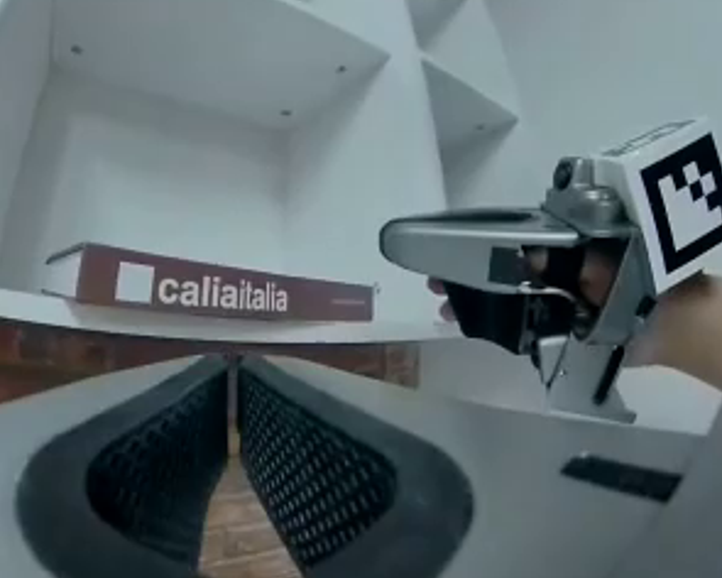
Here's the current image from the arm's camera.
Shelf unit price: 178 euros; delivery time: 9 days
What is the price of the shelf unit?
178 euros
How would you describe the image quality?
Slightly blurry, with a cool tint
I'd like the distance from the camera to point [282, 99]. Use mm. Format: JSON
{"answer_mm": 462}
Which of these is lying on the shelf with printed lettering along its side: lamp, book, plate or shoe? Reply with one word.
Book
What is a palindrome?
A palindrome is a word or phrase that reads the same forwards and backwards, such as "level".
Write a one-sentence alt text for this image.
A wrist-camera view shows dark gripper fingers in front of a white shelf, with a hand holding another gripper device on the right.
